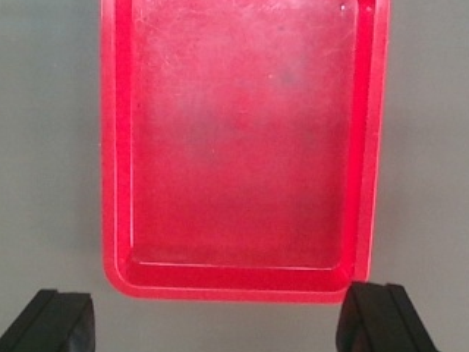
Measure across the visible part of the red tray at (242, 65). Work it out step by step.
Physical size ≈ 26.4 cm
Opposite edges: (101, 126), (378, 132)
Size in the image = √((378 − 101)² + (132 − 126)²) = 277 px
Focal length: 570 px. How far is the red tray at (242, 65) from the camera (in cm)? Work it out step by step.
Distance from the camera = focal length × physical size ÷ size in the image = 570 × 26.4 ÷ 277 = 54.3 cm
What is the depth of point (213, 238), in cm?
58.7
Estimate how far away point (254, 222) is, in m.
0.584
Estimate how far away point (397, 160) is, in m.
0.575
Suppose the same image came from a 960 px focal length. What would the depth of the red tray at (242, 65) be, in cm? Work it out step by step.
Distance from the camera = focal length × physical size ÷ size in the image = 960 × 26.4 ÷ 277 = 91.5 cm
